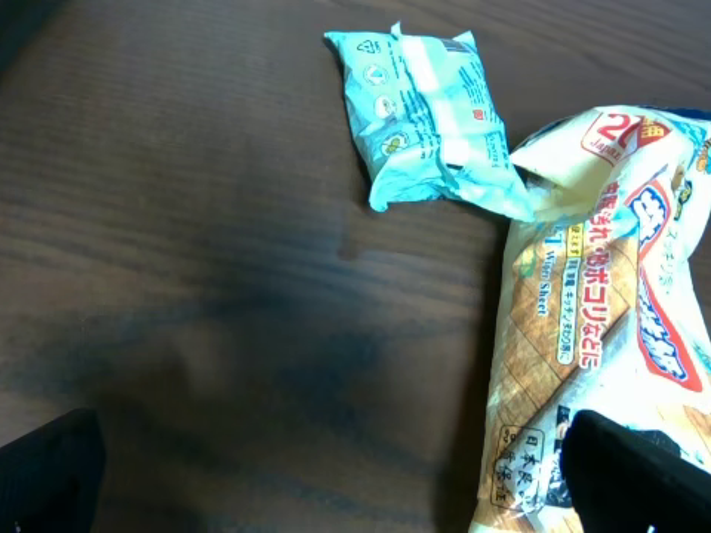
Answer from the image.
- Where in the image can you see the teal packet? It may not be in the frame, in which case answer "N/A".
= <422, 110>
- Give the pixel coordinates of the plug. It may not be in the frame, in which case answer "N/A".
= N/A
